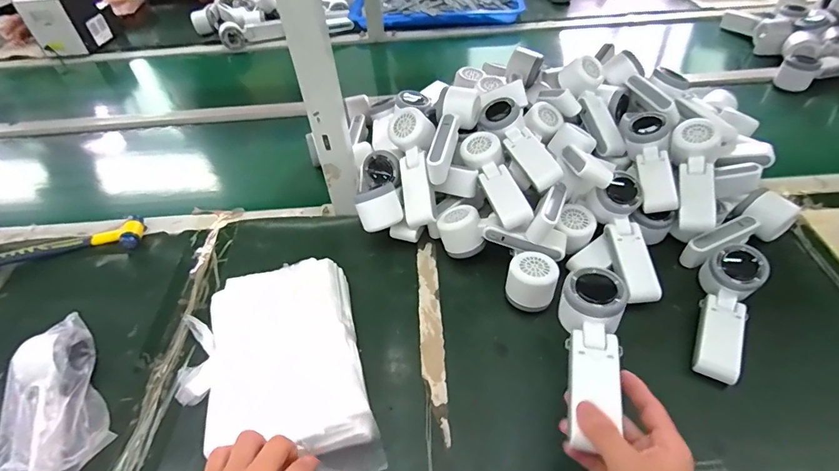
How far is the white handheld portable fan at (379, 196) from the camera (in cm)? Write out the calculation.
Endpoints: (374, 150), (381, 230)
Actual size ≈ 11.2 cm
Size in the image = √((381 − 374)² + (230 − 150)²) = 80 px
Focal length ≈ 440 px
Depth = focal length × actual size / size in the image = 440 × 11.2 / 80 = 61.6 cm
